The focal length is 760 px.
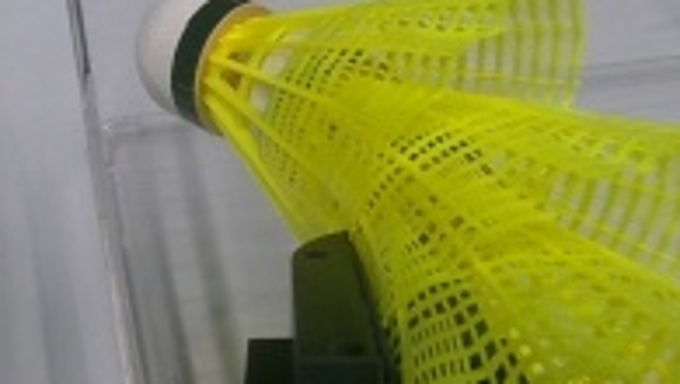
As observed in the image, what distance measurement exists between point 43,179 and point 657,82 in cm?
21.4

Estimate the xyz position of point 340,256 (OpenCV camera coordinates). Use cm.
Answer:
(0.0, 0.8, 9.8)

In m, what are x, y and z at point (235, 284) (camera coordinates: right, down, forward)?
(-0.028, 0.025, 0.202)

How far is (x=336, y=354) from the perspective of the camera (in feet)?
0.257

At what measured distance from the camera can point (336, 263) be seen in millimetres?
97

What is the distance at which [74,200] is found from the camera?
20.6 cm

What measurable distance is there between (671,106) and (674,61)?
2.3 centimetres

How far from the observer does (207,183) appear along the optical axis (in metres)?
0.218

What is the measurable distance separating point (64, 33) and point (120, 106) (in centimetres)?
3.4

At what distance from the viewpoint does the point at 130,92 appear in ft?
0.750

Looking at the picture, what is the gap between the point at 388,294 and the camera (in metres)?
0.089

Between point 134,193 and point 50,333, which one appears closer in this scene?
point 50,333

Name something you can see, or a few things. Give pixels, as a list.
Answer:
- shuttlecock (476, 211)

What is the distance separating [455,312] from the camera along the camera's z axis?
0.083 meters

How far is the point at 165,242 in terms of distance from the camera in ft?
0.671

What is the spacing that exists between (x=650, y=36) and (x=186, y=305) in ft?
0.673

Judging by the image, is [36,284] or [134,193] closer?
[36,284]
